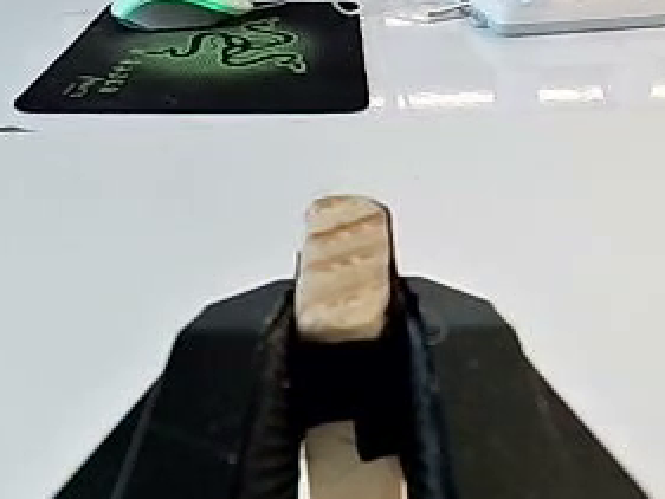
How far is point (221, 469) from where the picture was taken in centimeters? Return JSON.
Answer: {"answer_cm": 6}
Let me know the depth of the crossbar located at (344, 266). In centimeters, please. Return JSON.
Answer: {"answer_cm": 9}
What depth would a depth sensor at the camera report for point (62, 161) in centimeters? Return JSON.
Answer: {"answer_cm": 42}
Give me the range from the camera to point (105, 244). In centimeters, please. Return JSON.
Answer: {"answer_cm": 34}
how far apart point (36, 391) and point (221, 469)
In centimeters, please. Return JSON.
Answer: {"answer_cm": 22}
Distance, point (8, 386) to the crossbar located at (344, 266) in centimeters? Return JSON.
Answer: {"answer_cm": 21}
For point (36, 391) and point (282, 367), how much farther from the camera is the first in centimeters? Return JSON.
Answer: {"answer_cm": 18}
